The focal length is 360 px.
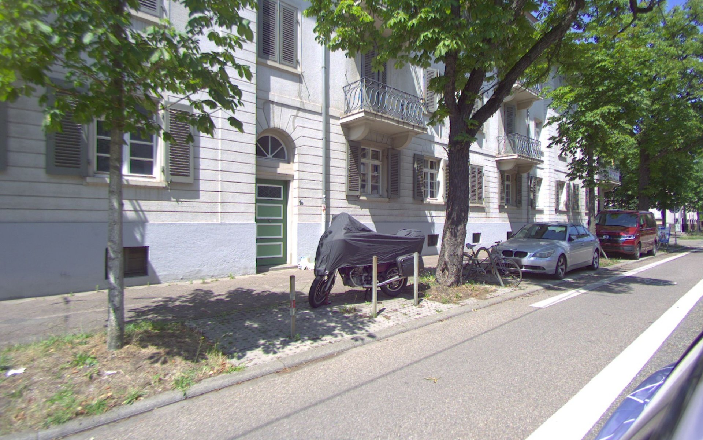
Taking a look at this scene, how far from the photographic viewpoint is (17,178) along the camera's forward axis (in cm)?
624

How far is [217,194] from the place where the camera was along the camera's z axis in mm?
8507

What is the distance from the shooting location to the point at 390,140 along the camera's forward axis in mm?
12700

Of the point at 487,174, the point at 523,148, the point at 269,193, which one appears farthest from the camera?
the point at 523,148

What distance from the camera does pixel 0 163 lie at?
605 centimetres

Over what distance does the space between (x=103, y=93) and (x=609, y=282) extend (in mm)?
10484

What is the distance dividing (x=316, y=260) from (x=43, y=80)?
4115 millimetres

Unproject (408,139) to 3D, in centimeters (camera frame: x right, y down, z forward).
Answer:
(208, -249, 1230)

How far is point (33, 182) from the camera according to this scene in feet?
20.9

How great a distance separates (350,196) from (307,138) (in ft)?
7.42

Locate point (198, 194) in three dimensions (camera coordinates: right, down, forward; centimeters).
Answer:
(-336, -46, 823)

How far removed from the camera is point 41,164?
644cm

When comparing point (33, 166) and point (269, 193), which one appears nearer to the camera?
point (33, 166)

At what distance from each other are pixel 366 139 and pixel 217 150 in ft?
16.8

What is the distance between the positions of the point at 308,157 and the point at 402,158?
4.09 m

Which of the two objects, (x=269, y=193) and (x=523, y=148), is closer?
(x=269, y=193)

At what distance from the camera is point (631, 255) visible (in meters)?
15.5

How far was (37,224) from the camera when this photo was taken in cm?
638

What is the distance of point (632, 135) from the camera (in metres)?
20.1

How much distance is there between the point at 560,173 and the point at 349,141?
56.0 feet

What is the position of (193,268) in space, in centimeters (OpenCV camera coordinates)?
(-341, 113, 807)

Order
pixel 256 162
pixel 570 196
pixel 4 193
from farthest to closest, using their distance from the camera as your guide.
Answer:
pixel 570 196 > pixel 256 162 > pixel 4 193

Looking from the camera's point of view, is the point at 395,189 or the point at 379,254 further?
the point at 395,189
